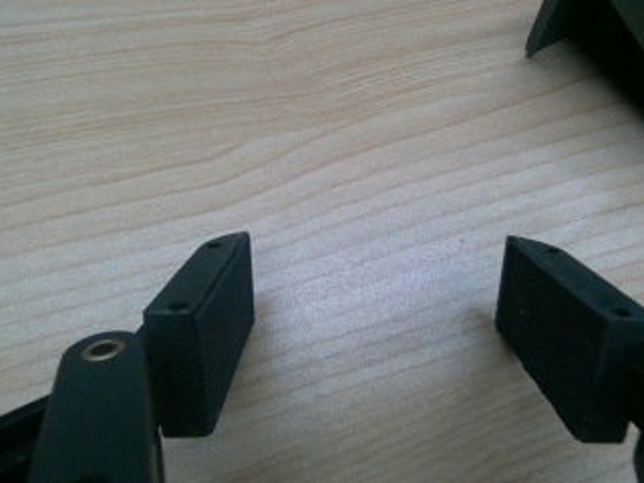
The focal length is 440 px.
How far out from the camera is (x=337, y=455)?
0.309ft

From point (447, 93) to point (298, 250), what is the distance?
78 mm

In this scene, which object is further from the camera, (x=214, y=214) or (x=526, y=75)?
(x=526, y=75)

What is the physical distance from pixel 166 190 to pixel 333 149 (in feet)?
0.169

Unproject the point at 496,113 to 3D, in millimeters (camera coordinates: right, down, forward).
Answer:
(58, -43, 144)

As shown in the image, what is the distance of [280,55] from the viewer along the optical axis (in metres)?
0.159

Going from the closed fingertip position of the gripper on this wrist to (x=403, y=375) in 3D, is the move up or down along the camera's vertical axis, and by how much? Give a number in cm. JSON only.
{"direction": "down", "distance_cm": 2.4}

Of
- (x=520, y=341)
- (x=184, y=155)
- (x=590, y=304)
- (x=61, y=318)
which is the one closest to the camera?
(x=590, y=304)

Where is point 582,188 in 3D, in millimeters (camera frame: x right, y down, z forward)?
(78, -16, 128)

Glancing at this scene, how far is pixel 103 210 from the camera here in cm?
12.6

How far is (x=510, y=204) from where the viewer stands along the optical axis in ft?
0.413

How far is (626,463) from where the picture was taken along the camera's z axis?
91 millimetres

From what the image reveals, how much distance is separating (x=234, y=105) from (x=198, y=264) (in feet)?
0.266

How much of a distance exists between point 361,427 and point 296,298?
0.034 meters

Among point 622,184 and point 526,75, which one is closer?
point 622,184

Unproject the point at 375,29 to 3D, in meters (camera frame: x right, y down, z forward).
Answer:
(0.020, -0.081, 0.166)

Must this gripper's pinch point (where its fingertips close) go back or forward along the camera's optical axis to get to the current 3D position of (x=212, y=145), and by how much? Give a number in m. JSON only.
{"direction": "forward", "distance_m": 0.025}

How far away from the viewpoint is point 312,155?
0.136 metres

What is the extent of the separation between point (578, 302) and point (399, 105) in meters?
0.098

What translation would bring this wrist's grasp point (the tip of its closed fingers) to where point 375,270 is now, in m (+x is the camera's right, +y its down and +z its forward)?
(0.001, 0.000, 0.003)

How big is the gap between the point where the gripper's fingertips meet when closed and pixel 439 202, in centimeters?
3.2

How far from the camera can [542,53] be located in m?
0.159

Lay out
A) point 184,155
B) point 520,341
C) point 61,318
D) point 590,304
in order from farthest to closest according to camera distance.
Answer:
point 184,155 > point 61,318 > point 520,341 > point 590,304

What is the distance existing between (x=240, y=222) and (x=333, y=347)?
0.144 feet

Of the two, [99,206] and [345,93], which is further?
[345,93]

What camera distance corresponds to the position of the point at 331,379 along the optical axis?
102 mm

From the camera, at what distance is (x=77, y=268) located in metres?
0.117
